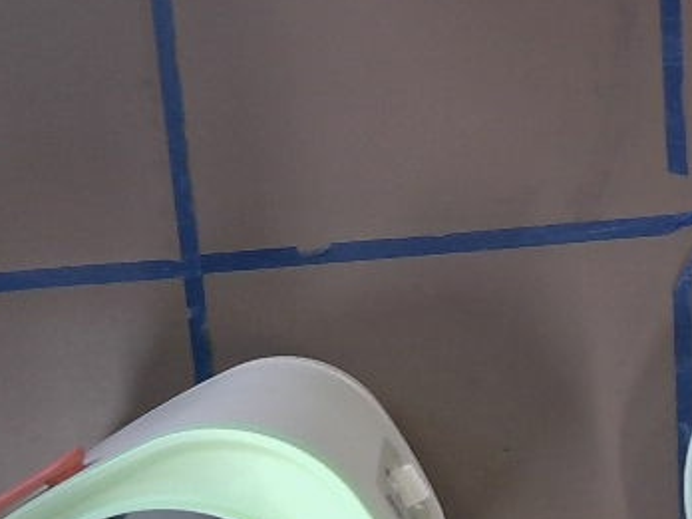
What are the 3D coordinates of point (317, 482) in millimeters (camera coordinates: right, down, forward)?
(-10, 76, 313)

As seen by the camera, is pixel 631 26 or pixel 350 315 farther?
pixel 350 315

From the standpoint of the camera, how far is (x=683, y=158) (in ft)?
1.432

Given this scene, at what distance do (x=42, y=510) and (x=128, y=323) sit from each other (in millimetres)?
178

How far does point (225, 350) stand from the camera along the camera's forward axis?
47.9cm

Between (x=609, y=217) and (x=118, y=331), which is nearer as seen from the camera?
(x=609, y=217)

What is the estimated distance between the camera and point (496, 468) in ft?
1.539

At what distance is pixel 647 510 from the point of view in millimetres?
462

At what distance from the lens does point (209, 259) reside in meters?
0.474

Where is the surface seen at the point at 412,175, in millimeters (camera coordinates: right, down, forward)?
(33, -41, 455)

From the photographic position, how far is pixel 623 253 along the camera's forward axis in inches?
17.57

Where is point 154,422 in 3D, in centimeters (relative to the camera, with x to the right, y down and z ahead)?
(-8.0, 6.8, 39.2)

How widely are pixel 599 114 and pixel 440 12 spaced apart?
0.299 feet

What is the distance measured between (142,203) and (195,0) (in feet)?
0.338

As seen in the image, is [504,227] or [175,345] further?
[175,345]

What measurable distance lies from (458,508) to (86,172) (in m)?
0.255

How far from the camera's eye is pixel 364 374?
472 millimetres

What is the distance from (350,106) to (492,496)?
0.696ft

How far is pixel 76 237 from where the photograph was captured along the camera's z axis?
48.1 centimetres

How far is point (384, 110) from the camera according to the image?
0.453m

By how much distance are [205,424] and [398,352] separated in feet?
0.530
